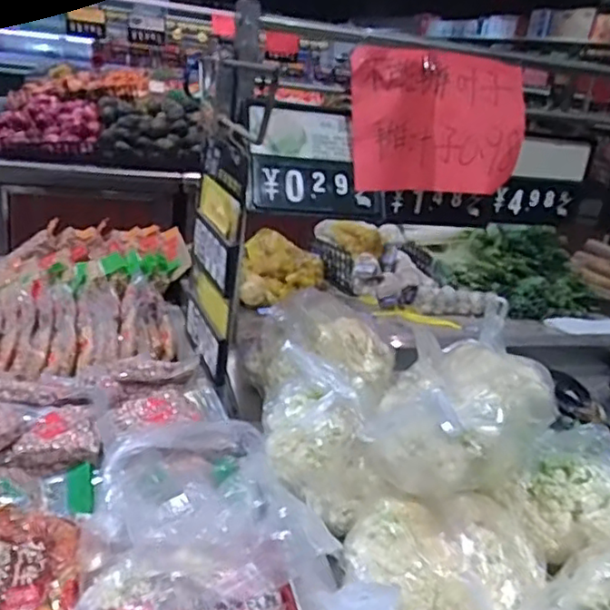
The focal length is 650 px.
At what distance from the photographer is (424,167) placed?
3.347ft

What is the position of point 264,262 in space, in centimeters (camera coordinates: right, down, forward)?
(-10.5, -11.0, 169.6)

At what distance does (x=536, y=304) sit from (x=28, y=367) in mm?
1172

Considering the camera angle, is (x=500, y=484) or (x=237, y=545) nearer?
(x=237, y=545)

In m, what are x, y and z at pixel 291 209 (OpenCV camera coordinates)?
(-0.019, -0.135, 0.919)

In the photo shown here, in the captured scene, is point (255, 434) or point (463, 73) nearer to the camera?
point (255, 434)

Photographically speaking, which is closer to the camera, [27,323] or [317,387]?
[317,387]

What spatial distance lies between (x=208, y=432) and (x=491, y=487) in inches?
13.46

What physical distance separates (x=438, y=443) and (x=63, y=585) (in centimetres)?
41.0

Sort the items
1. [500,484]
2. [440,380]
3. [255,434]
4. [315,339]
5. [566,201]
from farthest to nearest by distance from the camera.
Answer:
1. [566,201]
2. [315,339]
3. [255,434]
4. [500,484]
5. [440,380]

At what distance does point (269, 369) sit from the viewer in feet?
3.116

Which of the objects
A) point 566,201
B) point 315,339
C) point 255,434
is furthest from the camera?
point 566,201

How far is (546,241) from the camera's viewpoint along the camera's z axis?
68.38 inches

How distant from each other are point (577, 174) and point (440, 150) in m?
0.398

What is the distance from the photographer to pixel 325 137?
0.949 m

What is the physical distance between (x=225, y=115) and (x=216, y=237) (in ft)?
0.641

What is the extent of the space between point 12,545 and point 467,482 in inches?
19.08

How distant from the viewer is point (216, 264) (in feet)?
2.943

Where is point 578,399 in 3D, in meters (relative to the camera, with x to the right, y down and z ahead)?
(0.478, 0.166, 1.139)

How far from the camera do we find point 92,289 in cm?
139.3

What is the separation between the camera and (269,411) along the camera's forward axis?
0.840 metres

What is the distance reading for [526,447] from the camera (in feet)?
2.392

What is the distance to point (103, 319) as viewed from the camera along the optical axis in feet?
4.157
